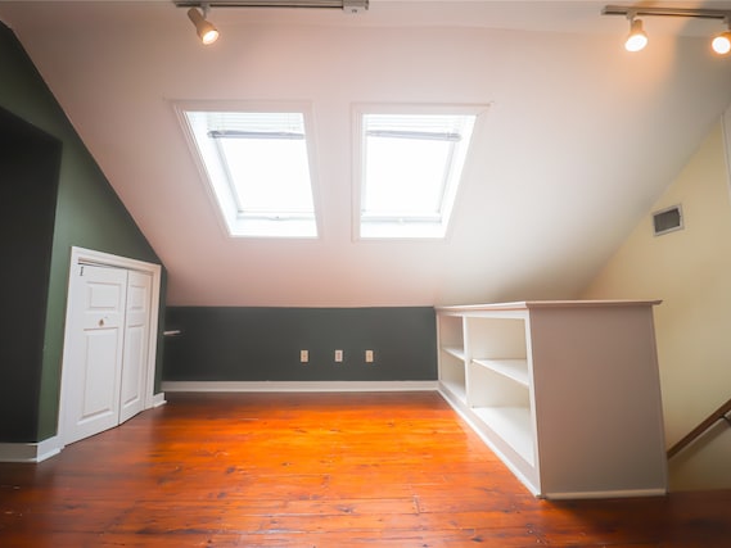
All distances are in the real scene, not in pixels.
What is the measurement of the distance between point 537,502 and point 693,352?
1.72 meters

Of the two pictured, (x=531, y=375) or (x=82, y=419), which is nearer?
(x=531, y=375)

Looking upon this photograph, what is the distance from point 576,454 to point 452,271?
183cm

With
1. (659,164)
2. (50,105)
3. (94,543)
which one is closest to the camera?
(94,543)

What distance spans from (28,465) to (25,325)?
75 centimetres

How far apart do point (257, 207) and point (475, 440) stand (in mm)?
2347

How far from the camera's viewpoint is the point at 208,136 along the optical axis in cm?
230

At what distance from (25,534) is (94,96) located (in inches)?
83.7

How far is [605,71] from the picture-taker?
1.93 meters

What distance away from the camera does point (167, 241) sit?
283 centimetres

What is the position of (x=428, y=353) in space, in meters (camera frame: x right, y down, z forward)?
(0.65, 0.83, 3.62)

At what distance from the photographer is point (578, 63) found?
6.19ft

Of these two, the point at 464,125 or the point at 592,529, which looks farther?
the point at 464,125

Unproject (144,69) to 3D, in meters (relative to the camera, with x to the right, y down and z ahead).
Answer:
(-1.19, -1.10, 1.85)

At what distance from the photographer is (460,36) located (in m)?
1.76

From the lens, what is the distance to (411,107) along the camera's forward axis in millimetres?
2043

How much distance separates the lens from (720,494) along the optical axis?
63.3 inches

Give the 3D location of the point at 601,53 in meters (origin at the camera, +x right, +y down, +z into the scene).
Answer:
(1.25, -1.17, 1.86)

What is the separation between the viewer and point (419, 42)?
5.80 ft

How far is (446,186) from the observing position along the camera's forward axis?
2.73 m

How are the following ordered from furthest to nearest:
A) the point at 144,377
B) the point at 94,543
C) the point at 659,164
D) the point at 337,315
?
the point at 337,315
the point at 144,377
the point at 659,164
the point at 94,543

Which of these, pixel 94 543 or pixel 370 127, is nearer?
pixel 94 543

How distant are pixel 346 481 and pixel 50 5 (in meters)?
2.65
